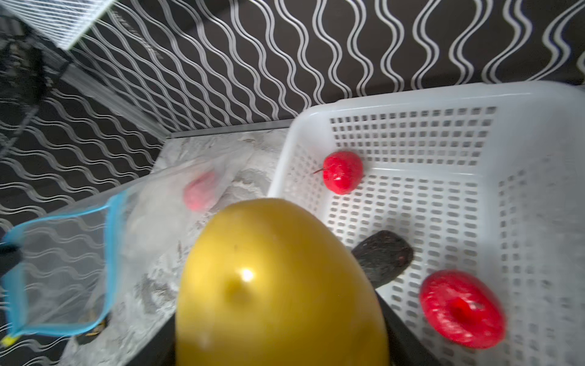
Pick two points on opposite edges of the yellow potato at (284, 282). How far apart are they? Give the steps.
Actual size ≈ 6.5 cm
Opposite edges: (181, 282), (368, 282)
Apparent size = 368 - 181 = 187 px
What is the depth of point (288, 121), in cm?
47.3
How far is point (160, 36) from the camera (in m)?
0.40
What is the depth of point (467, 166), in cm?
24.6
